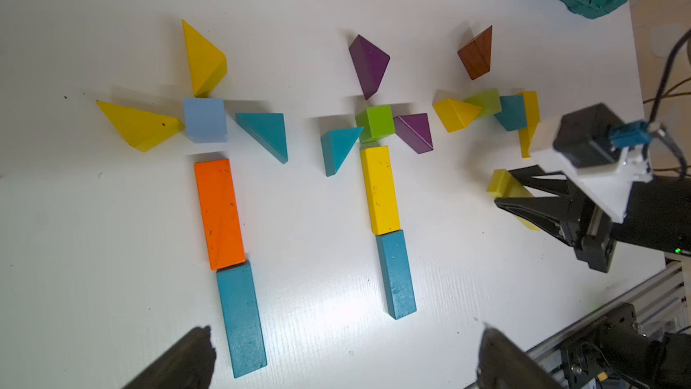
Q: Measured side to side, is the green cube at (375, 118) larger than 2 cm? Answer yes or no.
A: Yes.
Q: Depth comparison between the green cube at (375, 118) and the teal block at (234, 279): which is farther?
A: The green cube.
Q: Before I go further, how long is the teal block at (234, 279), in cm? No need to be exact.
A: About 9 cm.
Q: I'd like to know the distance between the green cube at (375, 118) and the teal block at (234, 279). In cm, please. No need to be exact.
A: About 20 cm.
